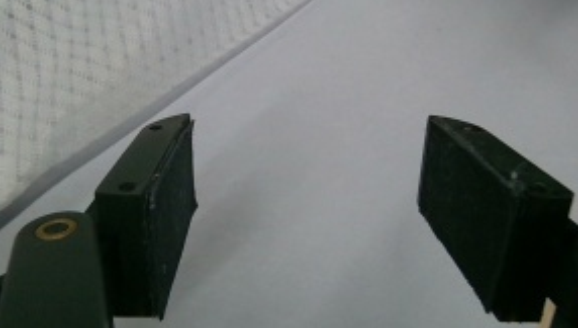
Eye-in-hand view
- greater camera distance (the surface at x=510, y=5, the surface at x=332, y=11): The surface at x=510, y=5
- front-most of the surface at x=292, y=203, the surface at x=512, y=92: The surface at x=292, y=203
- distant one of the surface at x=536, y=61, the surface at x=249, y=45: The surface at x=536, y=61
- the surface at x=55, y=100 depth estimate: 6in
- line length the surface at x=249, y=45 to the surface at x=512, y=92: 5in
